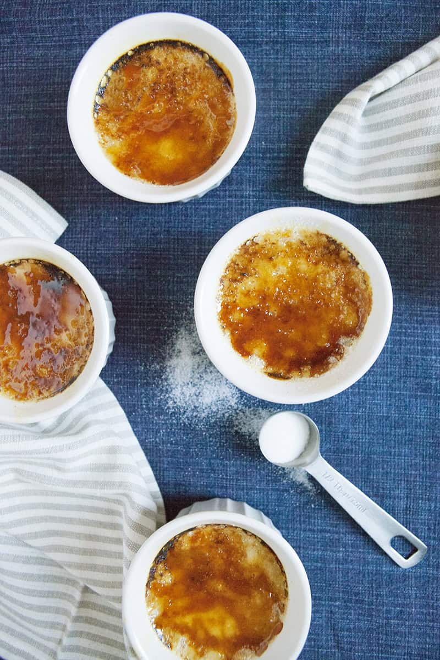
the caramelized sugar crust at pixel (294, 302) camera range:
45.5 cm
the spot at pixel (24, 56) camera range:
48.2 cm
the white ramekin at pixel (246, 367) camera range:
45.4 cm
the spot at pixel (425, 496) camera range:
48.1 cm
